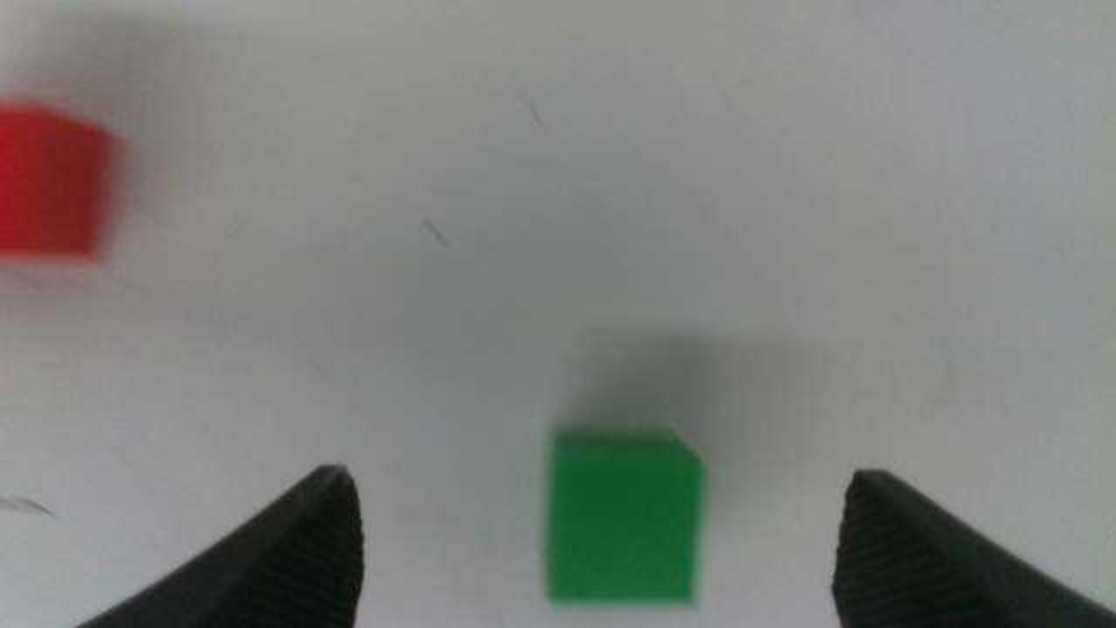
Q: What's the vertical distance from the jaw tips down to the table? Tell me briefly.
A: The drop is 17.5 cm.
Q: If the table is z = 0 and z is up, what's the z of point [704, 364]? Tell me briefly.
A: It's 0.0 cm up.
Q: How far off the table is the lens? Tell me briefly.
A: The camera is at 29.3 cm.
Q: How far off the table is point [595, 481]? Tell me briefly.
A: Its height is 4.9 cm.
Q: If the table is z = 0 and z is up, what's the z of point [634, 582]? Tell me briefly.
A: Its height is 5.3 cm.
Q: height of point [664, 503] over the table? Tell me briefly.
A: It's 5.1 cm up.
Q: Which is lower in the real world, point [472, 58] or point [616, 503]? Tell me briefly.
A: Point [472, 58] is lower.
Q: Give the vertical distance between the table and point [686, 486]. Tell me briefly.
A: Its height is 5.0 cm.
